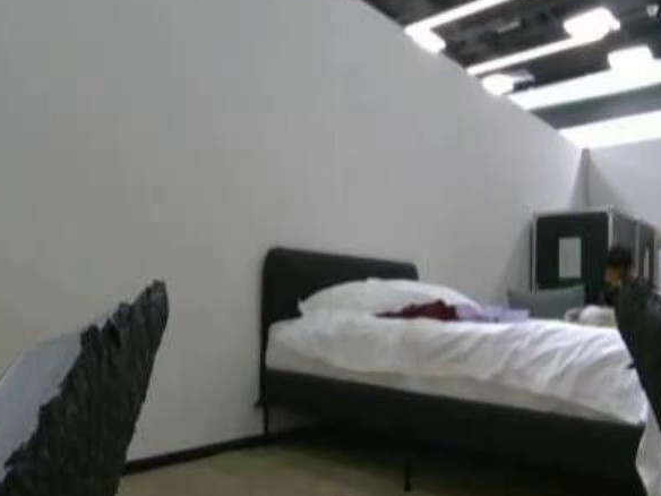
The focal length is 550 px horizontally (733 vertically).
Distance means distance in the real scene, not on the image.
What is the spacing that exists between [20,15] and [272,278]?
1.426 m

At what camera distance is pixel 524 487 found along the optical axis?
229.2cm

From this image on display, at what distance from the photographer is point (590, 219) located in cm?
498.2

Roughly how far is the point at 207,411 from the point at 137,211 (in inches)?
31.14

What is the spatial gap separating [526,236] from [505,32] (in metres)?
2.963

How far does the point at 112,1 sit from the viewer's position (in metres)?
2.507

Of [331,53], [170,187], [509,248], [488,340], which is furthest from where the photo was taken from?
[509,248]

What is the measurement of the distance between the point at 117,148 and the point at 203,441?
1.092m

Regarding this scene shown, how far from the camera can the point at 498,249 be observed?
4.956 meters

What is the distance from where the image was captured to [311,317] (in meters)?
2.861

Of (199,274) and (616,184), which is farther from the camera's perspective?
(616,184)

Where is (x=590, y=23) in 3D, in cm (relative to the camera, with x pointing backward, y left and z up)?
(-706.4, -332.2, 214.7)

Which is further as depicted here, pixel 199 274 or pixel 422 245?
pixel 422 245

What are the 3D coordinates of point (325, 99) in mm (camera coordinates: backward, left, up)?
(-3425, 28, 678)

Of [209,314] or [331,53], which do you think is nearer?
[209,314]

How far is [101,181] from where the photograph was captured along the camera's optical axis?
94.73 inches

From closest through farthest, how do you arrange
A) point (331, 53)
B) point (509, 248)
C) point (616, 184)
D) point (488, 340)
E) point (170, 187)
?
1. point (488, 340)
2. point (170, 187)
3. point (331, 53)
4. point (509, 248)
5. point (616, 184)

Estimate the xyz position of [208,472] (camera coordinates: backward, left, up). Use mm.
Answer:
(-2433, 545, -757)

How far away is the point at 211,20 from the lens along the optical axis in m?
2.869

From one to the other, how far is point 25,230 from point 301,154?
1.526 m

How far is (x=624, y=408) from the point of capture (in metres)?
1.672

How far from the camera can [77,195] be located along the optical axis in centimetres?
233.3

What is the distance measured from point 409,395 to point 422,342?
179 mm
